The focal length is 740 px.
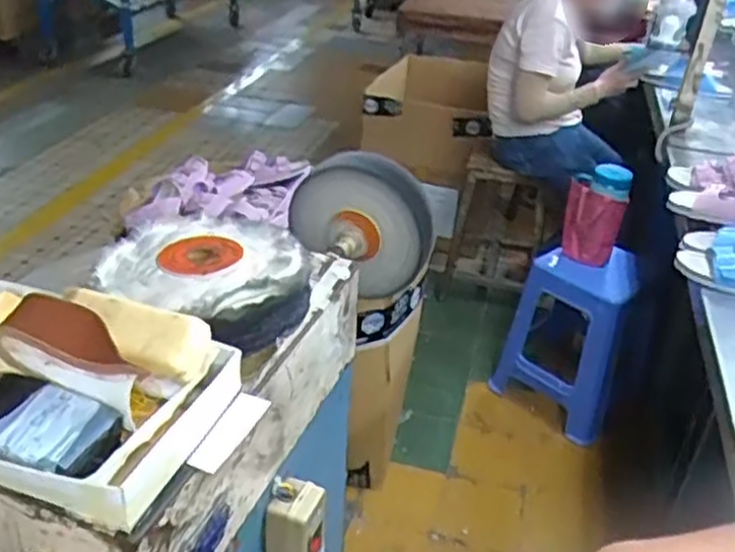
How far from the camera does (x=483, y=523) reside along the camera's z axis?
73.09 inches

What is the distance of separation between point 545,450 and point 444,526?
471 mm

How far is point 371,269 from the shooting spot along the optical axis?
3.961ft

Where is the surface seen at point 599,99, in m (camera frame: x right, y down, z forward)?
(0.744, -0.565, 2.362)

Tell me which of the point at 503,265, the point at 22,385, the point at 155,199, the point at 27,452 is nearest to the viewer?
the point at 27,452

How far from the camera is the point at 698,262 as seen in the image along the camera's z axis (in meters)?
1.313

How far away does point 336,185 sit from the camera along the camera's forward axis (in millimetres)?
1133

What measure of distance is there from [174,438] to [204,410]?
45mm

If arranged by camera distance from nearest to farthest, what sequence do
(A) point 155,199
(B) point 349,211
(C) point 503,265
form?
1. (B) point 349,211
2. (A) point 155,199
3. (C) point 503,265

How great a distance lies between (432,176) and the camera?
9.568 feet

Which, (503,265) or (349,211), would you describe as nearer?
(349,211)

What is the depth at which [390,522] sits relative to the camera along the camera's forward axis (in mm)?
1850

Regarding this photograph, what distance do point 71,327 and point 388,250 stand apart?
63.3cm

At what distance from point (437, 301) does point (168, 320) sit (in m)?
2.148

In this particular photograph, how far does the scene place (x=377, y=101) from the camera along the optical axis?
8.980 ft

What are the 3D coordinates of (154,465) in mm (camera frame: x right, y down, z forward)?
(-169, 150, 585)

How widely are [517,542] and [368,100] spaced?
166.2 cm

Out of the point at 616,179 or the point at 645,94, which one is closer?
the point at 616,179

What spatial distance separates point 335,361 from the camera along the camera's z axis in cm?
91.7

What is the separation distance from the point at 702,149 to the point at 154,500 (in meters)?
1.765

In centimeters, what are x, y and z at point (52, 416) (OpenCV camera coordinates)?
(-25.4, 11.3, 59.3)

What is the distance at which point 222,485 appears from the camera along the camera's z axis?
0.680m

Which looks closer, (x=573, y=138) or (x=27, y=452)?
(x=27, y=452)
